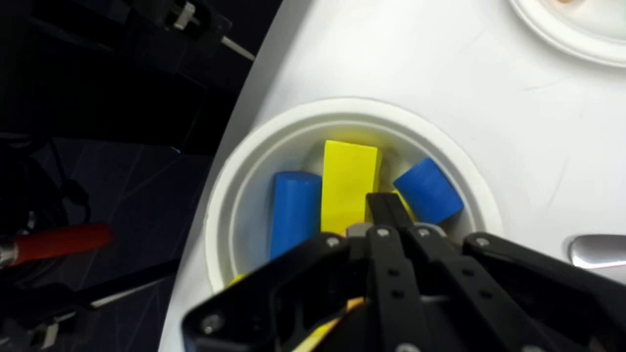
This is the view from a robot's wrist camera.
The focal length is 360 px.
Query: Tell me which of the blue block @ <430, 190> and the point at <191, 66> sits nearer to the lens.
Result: The blue block @ <430, 190>.
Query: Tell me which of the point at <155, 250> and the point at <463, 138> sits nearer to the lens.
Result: The point at <463, 138>.
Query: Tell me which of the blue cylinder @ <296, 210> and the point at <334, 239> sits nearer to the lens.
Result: The point at <334, 239>.
